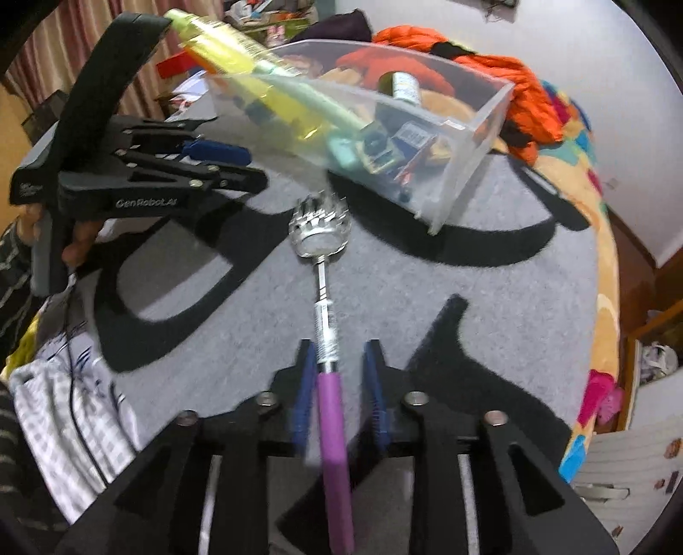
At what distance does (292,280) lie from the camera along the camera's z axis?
14.6 cm

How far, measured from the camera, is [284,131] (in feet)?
0.596

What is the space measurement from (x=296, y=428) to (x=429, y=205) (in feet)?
0.456

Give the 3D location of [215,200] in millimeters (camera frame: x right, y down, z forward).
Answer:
(-93, -64, 180)

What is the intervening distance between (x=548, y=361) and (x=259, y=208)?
21.5 centimetres

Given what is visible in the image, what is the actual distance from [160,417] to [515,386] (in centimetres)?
19.6

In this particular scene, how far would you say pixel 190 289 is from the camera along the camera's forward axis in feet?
0.475

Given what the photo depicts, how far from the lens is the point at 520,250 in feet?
0.486

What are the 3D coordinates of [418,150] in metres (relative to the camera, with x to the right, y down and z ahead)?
(0.044, -0.070, 0.123)

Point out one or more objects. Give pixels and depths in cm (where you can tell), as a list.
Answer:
- clear plastic bin (461, 171)
- purple handle (335, 448): 9.9 cm

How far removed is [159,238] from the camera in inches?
6.50

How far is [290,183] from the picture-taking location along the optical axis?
18.3cm

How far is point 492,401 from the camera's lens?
0.111 metres

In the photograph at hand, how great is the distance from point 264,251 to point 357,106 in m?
0.102

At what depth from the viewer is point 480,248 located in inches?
6.00

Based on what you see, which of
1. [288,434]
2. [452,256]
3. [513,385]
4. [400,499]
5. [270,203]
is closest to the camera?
[288,434]

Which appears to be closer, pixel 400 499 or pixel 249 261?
pixel 400 499

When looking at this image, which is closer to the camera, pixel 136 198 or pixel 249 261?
pixel 136 198
